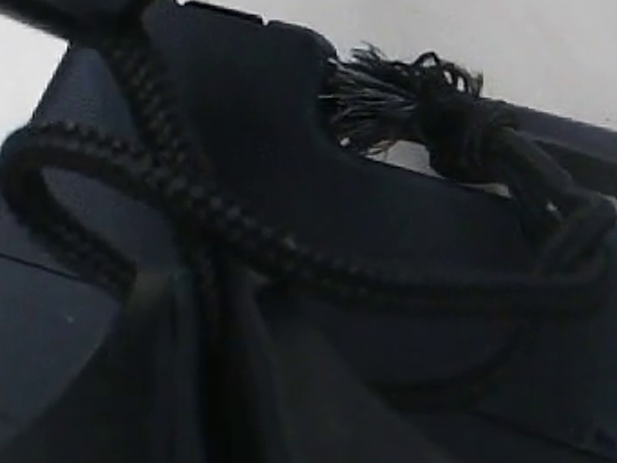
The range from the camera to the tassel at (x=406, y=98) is 0.27 metres.
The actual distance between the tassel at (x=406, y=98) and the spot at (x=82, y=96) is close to 0.10 metres.
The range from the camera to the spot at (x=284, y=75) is 0.26 metres.
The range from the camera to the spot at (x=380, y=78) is 0.27 metres.
